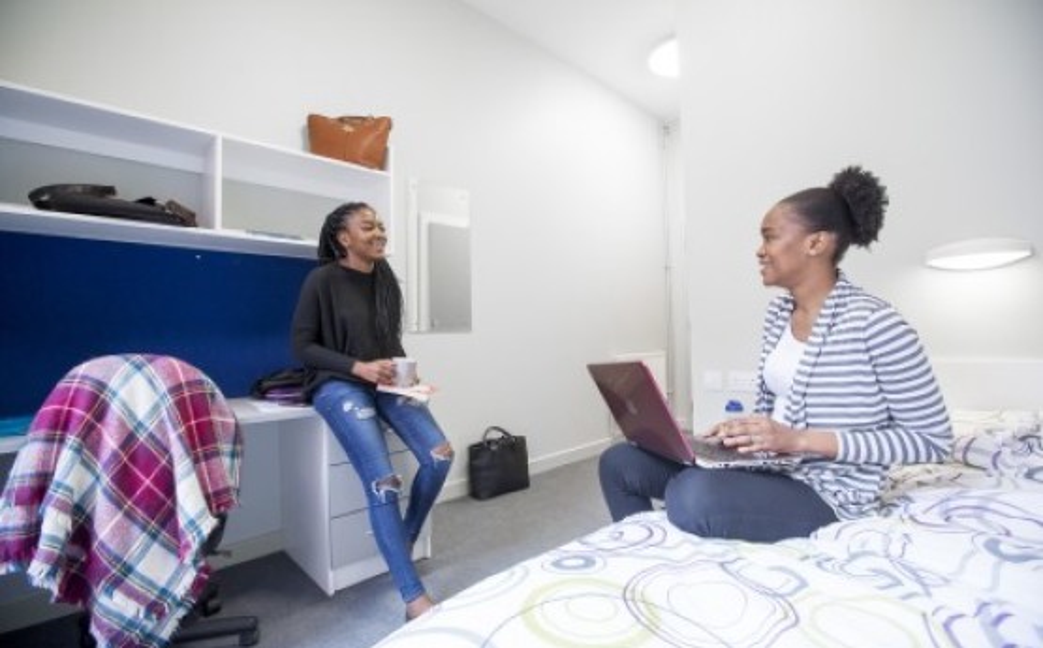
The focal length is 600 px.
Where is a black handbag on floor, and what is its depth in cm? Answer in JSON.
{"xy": [497, 464], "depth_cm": 269.1}
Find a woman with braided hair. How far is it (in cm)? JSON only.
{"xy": [354, 376], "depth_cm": 186.7}
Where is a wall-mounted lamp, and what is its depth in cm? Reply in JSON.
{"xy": [978, 254], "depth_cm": 164.5}
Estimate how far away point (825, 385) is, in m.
1.226
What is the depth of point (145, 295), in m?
1.903
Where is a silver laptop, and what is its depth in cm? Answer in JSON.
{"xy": [662, 423], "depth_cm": 118.8}
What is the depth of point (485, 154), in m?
2.925
